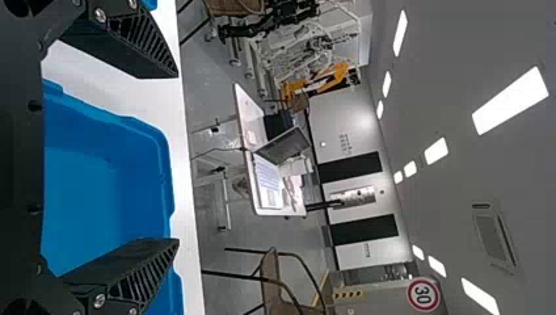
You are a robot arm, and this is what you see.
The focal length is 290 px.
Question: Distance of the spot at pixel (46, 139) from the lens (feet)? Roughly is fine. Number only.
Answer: 1

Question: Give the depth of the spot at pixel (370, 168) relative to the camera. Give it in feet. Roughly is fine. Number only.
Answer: 27

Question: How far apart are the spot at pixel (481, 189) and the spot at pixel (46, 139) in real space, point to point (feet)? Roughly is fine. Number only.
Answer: 15

